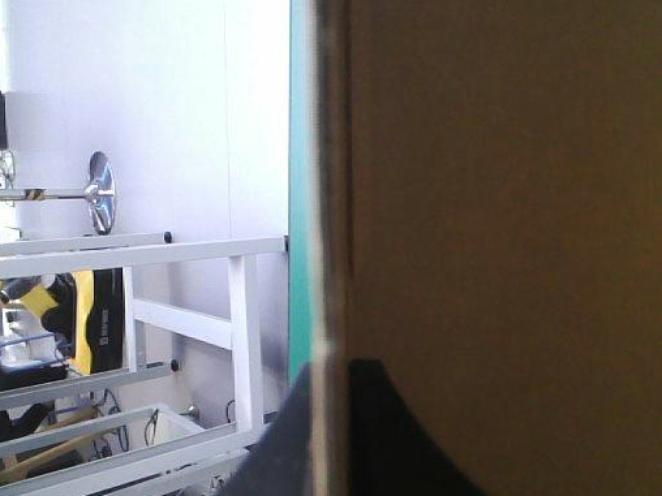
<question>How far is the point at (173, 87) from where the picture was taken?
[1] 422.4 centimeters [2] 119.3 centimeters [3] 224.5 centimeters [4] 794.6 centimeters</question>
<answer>[3] 224.5 centimeters</answer>
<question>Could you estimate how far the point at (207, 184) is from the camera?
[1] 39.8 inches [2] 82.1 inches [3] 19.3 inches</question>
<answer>[2] 82.1 inches</answer>
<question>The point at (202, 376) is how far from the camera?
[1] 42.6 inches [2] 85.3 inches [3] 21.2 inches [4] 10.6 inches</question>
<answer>[2] 85.3 inches</answer>
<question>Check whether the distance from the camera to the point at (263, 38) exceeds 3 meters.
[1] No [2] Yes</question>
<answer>[1] No</answer>
